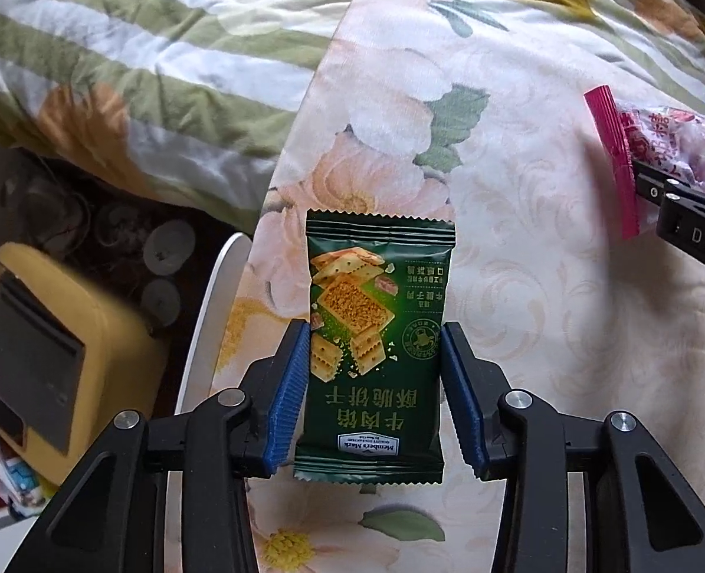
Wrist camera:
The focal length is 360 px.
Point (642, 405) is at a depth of 15.9 centimetres.
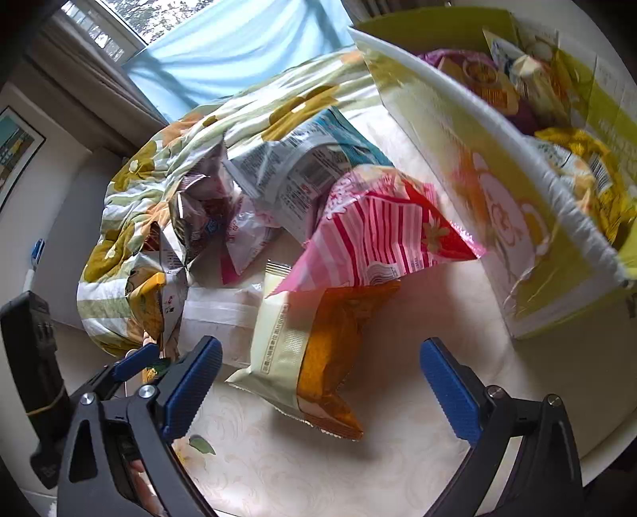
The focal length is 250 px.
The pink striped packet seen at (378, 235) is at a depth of 13.1 centimetres.
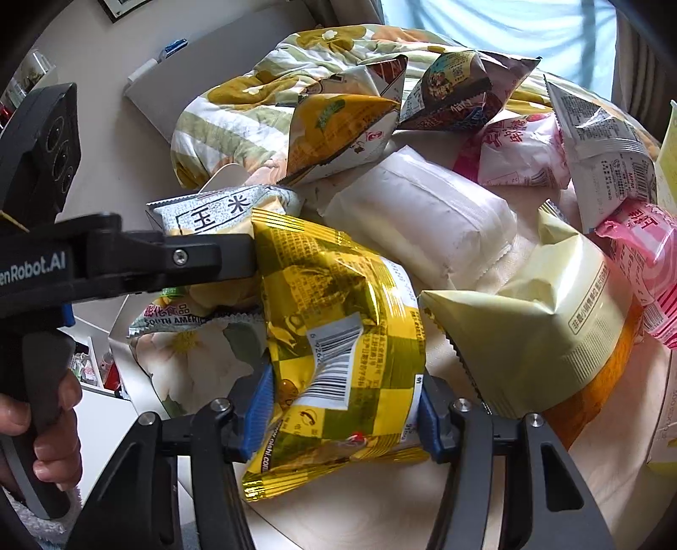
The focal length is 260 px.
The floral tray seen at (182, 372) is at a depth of 15.5 centimetres.
